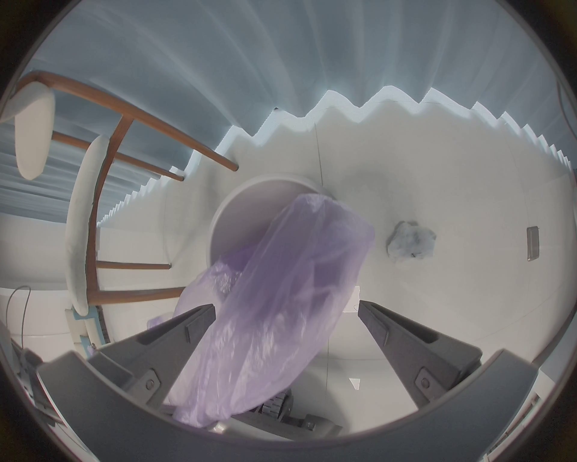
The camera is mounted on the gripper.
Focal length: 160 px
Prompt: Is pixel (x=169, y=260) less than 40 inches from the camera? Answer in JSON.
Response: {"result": true}

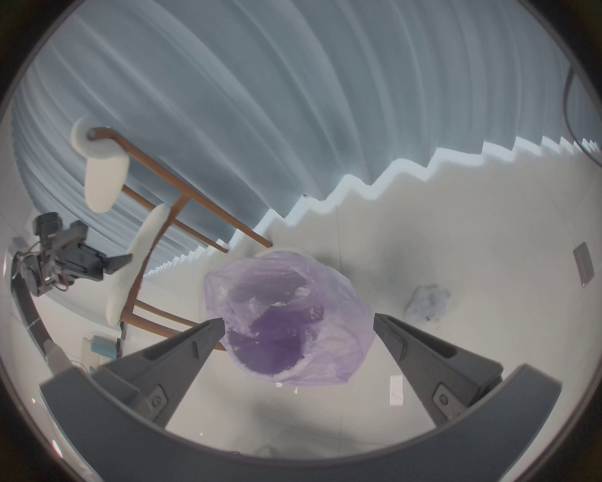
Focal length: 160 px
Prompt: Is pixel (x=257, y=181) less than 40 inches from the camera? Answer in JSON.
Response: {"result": true}

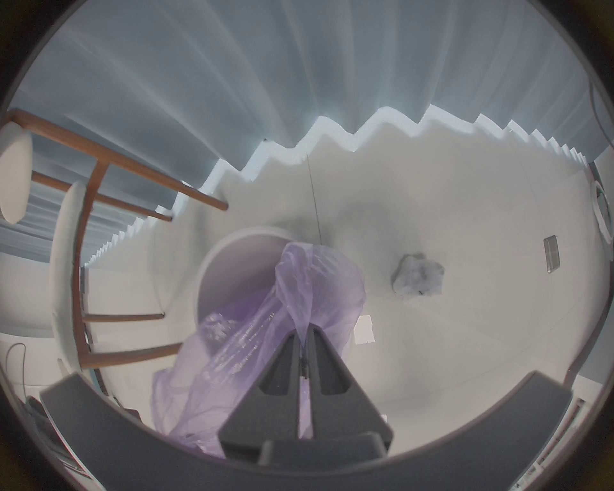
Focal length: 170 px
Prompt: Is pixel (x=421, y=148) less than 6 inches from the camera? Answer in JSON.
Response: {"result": false}

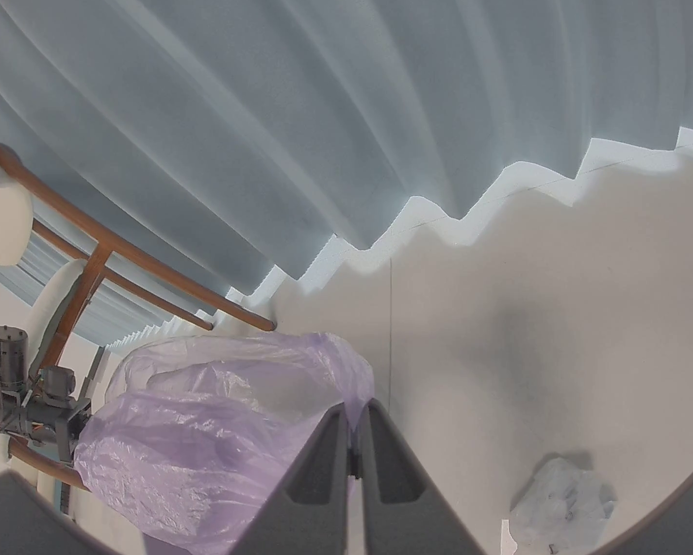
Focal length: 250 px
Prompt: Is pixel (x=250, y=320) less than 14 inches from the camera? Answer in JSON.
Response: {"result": false}

